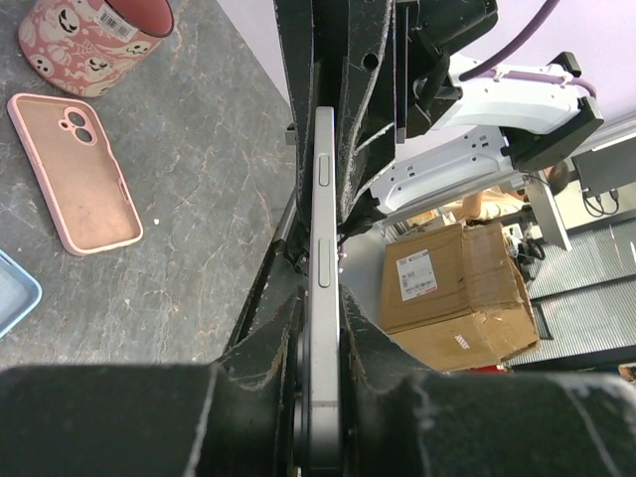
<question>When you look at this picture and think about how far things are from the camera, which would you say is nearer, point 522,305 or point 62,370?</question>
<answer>point 62,370</answer>
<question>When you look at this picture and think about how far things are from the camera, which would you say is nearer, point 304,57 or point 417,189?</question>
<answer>point 304,57</answer>
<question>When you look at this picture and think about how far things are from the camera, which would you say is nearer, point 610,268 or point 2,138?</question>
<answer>point 2,138</answer>
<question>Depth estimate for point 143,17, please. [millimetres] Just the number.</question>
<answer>342</answer>
